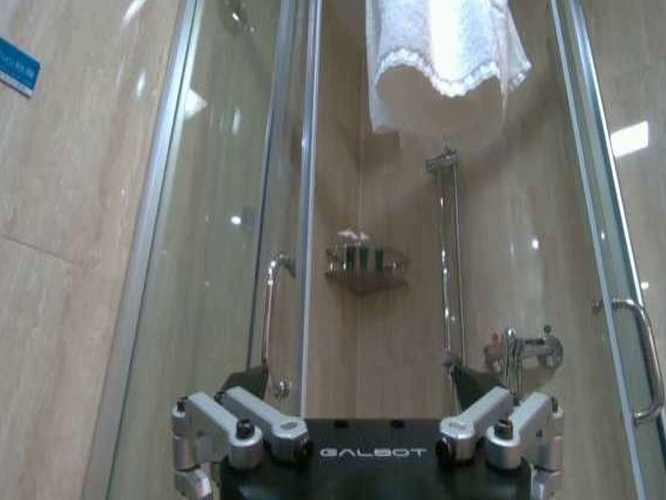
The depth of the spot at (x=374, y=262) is 140.8 cm.
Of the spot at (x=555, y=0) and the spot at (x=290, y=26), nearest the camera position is the spot at (x=290, y=26).
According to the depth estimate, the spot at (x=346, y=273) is 139.5 cm from the camera.
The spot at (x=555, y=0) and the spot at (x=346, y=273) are 85.8 cm apart.
